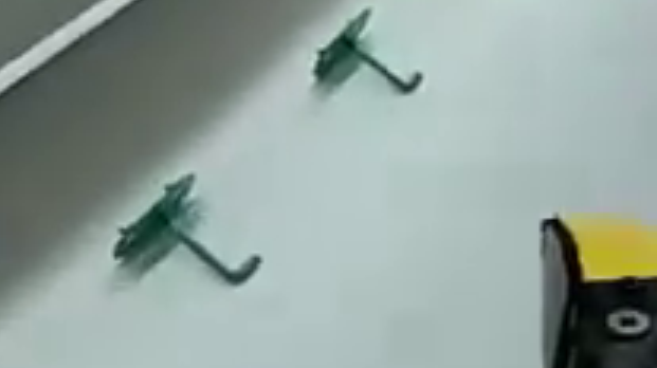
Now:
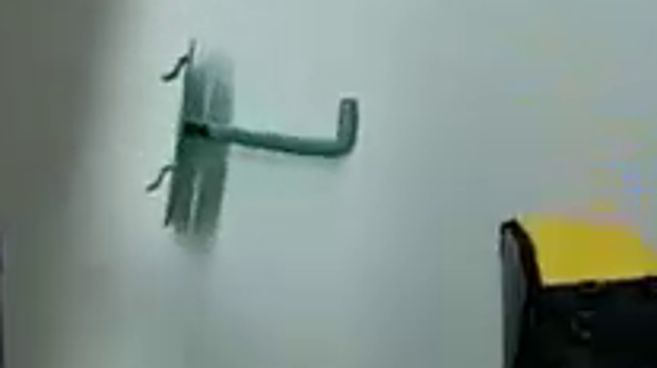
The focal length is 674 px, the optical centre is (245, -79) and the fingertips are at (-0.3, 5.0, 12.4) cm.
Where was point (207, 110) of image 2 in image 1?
[181, 220]
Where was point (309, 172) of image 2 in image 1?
[213, 281]
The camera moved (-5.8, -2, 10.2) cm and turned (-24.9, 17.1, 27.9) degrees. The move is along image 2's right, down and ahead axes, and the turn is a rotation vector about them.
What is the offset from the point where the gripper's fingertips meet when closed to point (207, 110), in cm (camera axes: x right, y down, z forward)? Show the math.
Same point in image 1: (181, 220)
Lens distortion: too large to triangulate
Estimated depth ≈ 15.9 cm
Right of the camera = (x - centre x) · depth / focal length = (207 - 245) · 15.9 / 674 = -0.9 cm
Down from the camera = (y - centre y) · depth / focal length = (110 - (-79)) · 15.9 / 674 = 4.5 cm
Offset = (right, down, depth) - fingertips = (-0.9, 4.5, 15.9) - (-0.3, 5.0, 12.4) = (-0.6, -0.5, 3.5) cm
If I closed now, would that point be between the fingertips? no
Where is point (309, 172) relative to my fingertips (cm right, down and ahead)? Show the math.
Same point in image 1: (213, 281)
Lens distortion: too large to triangulate
Estimated depth ≈ 14.9 cm
Right of the camera ≈ 1.5 cm
Down from the camera ≈ 5.9 cm
Offset = (right, down, depth) - fingertips = (1.5, 5.9, 14.9) - (-0.3, 5.0, 12.4) = (1.8, 0.9, 2.5) cm
If I closed now, would that point be between the fingertips? no
